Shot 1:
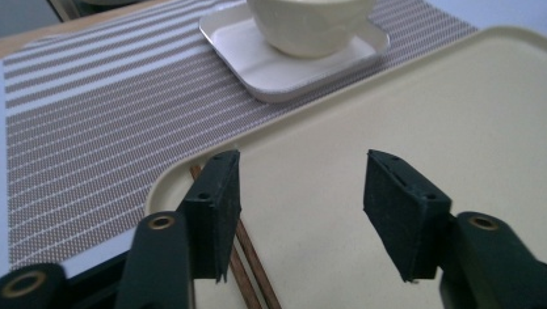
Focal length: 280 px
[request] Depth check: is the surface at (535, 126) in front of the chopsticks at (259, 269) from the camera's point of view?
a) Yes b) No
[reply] b
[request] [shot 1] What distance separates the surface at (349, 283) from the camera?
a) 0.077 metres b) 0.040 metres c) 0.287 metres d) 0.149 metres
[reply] d
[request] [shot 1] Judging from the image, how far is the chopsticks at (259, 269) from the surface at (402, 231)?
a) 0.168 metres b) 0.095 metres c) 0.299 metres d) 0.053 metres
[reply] b
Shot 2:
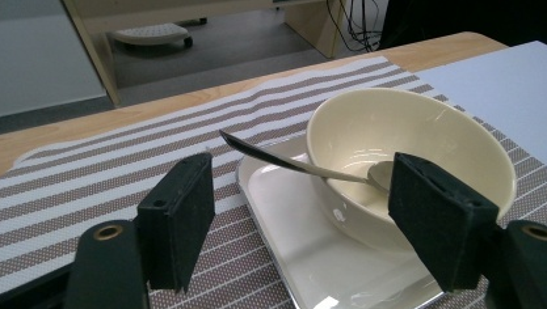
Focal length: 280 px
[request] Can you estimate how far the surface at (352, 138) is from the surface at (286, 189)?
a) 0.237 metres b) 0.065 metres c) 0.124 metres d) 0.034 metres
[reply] b
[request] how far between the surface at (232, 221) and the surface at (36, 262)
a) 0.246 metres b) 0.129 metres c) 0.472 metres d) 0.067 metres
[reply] b
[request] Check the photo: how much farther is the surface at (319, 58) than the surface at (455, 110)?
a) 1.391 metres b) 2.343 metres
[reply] a
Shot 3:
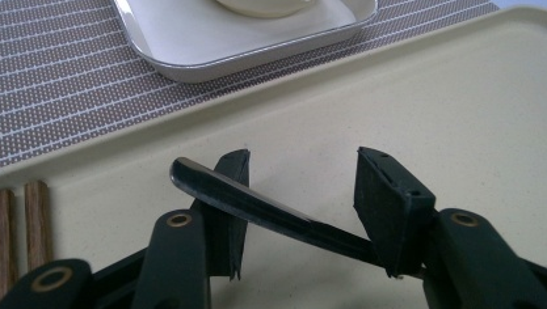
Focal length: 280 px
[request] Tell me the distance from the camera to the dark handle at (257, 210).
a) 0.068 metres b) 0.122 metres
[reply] a
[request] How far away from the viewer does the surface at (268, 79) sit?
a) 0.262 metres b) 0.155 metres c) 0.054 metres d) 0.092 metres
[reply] b
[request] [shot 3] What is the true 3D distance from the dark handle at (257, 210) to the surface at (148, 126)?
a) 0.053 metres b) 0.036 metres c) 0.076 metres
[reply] c
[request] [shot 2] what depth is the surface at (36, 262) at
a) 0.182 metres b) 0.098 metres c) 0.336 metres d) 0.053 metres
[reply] a
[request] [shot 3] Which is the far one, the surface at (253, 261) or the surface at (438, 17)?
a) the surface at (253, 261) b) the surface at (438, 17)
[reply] b
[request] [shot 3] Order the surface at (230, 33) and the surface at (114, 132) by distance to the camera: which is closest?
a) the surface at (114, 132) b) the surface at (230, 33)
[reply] a
